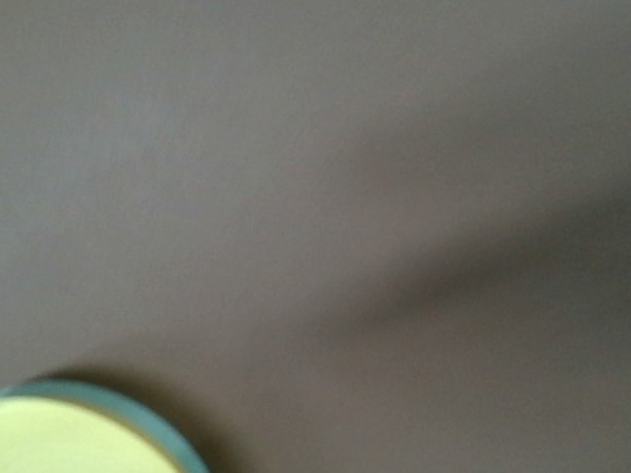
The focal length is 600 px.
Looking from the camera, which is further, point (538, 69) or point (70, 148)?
point (70, 148)

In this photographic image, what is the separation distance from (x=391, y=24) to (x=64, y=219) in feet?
0.620

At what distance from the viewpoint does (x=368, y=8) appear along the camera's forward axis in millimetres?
274

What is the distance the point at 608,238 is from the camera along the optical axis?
0.920 ft

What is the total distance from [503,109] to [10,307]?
27.6cm

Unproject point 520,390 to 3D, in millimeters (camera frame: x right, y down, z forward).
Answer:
(103, 77, 300)

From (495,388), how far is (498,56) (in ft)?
0.519

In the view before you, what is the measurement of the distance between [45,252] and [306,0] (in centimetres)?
18.5

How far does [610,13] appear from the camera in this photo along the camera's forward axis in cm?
26.2

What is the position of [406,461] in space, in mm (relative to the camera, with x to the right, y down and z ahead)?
(49, 121, 316)

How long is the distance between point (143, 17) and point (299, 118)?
0.087 m

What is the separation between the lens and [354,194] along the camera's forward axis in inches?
11.45

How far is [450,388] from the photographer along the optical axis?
305 mm

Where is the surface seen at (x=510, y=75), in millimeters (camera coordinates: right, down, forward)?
(85, -70, 272)

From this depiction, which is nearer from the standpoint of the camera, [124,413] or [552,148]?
[552,148]

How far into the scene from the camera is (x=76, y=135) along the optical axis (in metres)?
0.301

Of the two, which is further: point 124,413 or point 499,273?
point 124,413

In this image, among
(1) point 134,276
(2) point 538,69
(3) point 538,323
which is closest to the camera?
(2) point 538,69

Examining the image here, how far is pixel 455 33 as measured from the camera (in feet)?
0.891

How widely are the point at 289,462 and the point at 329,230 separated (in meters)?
0.134

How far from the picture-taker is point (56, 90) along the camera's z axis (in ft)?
0.976

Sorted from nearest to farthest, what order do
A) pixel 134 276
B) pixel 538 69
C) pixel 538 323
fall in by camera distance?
pixel 538 69, pixel 538 323, pixel 134 276

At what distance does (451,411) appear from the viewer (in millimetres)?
307
